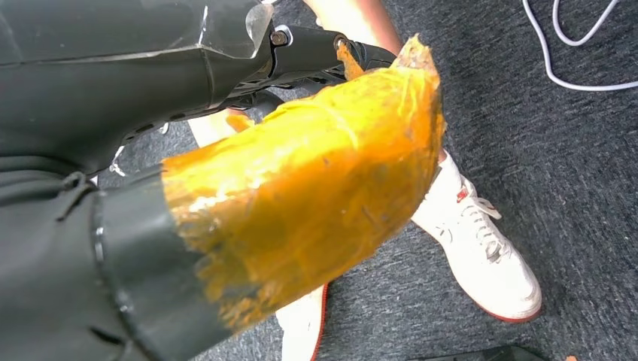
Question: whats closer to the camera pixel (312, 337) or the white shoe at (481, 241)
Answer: The white shoe at (481, 241)

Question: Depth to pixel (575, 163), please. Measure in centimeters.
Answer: About 47.2 cm

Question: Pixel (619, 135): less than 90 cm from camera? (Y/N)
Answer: Y

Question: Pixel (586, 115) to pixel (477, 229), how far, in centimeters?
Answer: About 25.4 cm

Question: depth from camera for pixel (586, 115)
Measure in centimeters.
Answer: About 47.9 cm

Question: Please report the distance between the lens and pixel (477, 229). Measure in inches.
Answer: About 16.9 in

